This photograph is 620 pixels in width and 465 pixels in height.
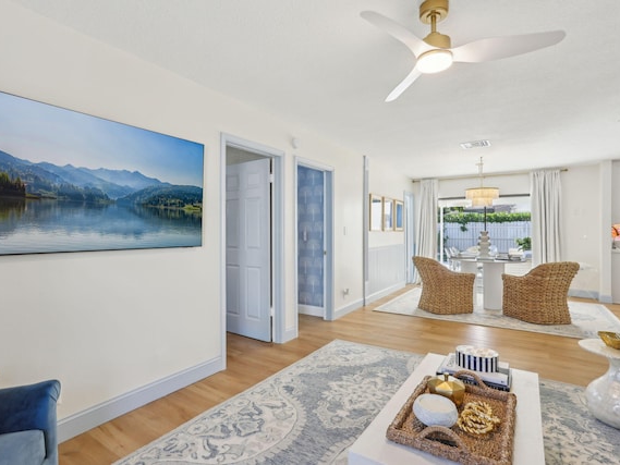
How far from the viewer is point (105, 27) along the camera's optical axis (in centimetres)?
202

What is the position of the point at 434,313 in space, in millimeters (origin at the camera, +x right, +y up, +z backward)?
(1845, -1200, -5120)

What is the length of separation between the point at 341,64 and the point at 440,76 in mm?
824

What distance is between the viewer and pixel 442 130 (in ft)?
13.7

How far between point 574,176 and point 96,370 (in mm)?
7913

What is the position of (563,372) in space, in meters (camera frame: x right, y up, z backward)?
(2.22, -1.23, -3.04)

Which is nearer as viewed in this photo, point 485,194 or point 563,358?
point 563,358

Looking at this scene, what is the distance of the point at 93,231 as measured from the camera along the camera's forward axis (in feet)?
6.88

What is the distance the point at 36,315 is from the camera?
1.87 meters

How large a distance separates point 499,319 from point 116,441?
4707mm

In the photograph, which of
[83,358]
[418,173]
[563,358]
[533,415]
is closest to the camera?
[533,415]

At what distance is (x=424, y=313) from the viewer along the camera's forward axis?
5.15 meters

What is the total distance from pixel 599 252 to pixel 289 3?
7021 millimetres

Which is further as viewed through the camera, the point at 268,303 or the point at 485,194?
the point at 485,194

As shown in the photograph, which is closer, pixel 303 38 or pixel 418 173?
pixel 303 38

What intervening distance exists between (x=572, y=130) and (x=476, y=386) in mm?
3863

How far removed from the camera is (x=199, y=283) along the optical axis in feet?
9.30

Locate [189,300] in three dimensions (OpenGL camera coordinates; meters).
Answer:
(-0.99, -0.55, -2.75)

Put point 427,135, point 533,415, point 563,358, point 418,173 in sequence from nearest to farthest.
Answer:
point 533,415 < point 563,358 < point 427,135 < point 418,173

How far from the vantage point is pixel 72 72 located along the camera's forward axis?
2.03 m

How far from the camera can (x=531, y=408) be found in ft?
5.56

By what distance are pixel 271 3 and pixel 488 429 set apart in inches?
89.9

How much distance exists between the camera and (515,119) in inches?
147
